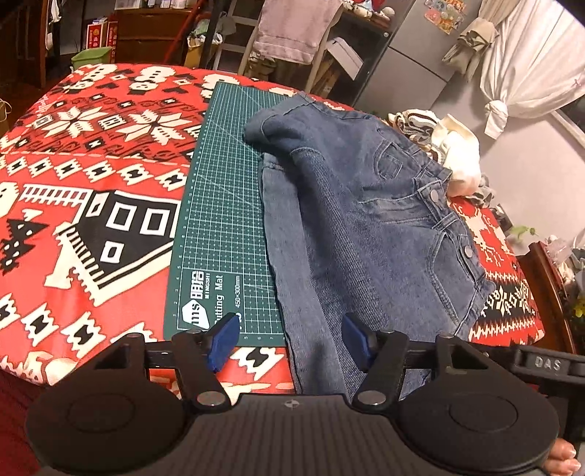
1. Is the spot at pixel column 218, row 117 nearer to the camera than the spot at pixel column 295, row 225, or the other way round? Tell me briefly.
The spot at pixel column 295, row 225.
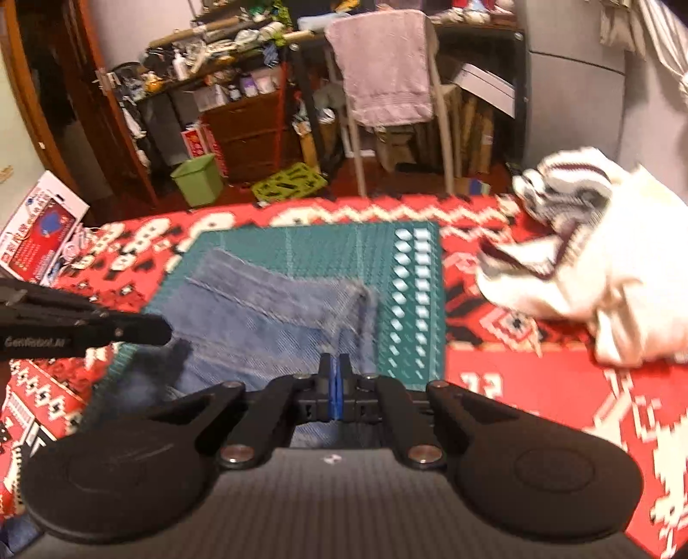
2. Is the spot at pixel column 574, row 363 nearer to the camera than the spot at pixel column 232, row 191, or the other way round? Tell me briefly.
The spot at pixel column 574, row 363.
